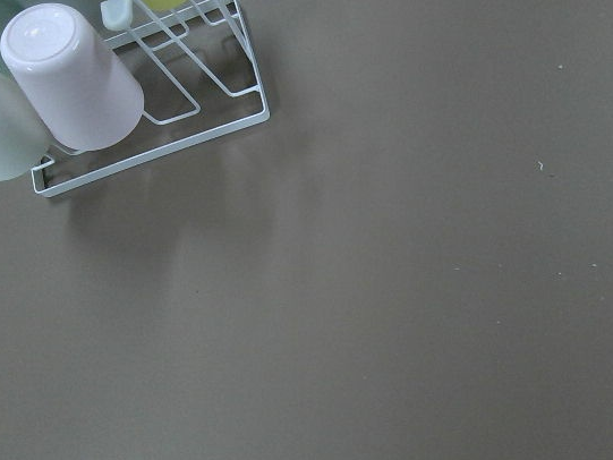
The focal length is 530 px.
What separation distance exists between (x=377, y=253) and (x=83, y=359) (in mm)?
267

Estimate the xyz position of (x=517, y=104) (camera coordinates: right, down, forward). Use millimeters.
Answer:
(171, -102, 425)

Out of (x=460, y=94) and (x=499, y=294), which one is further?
(x=460, y=94)

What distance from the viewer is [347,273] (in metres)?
0.424

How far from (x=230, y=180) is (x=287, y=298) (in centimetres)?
11.6

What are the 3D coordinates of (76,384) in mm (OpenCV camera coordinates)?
(-195, 131, 451)

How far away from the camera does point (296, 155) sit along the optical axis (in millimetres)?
455

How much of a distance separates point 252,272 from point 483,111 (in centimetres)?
23.2

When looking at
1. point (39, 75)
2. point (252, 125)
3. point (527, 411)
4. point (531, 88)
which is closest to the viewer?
point (39, 75)

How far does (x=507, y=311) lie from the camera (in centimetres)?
39.2

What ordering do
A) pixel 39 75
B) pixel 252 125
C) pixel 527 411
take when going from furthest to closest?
1. pixel 252 125
2. pixel 527 411
3. pixel 39 75

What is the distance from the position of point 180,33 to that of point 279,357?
317mm

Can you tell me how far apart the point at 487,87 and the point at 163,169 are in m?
0.289

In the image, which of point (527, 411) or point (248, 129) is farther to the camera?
point (248, 129)

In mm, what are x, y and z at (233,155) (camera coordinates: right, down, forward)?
(-64, -66, 467)

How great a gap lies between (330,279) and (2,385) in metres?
0.304

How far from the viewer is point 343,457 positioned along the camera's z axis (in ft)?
1.291

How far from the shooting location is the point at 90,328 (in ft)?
1.509

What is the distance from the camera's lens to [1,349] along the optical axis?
0.473 metres

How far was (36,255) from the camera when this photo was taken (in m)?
0.487

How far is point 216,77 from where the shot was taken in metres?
0.487

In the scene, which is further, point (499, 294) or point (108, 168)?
point (108, 168)

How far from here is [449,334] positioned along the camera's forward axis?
39.7cm
